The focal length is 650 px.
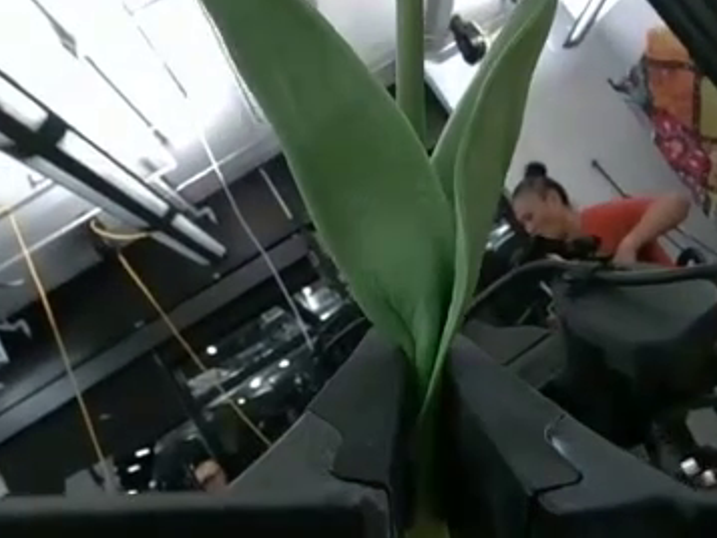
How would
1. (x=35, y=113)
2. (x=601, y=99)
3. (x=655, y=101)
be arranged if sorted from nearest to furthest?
(x=35, y=113)
(x=655, y=101)
(x=601, y=99)

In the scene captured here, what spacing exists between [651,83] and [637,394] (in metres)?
3.042

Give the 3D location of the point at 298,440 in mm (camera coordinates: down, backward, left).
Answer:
(18, -69, 6)

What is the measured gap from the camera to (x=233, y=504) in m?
0.035

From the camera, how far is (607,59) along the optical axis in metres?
3.789

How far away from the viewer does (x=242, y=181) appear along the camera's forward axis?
4.695 m

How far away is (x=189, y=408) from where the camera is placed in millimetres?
4466

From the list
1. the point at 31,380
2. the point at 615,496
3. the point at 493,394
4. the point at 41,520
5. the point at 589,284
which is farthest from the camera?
the point at 31,380

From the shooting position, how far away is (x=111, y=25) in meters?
2.783

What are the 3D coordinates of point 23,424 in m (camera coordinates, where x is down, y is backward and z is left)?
(1.048, -4.383, 2.262)

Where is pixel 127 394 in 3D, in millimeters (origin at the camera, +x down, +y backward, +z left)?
(856, -4453, 1578)

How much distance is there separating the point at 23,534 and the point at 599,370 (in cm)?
29.8

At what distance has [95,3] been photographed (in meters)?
2.618

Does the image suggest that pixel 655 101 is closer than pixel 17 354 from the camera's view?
Yes

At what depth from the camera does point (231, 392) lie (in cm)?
450.7

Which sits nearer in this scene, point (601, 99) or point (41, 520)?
point (41, 520)

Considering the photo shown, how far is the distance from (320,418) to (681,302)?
0.280m

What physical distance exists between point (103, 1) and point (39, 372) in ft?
9.114

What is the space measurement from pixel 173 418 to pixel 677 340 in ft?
14.772

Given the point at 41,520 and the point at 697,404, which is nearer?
the point at 41,520

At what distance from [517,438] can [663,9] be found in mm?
562

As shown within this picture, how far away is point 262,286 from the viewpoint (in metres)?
4.606

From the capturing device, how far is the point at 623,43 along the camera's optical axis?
12.227ft
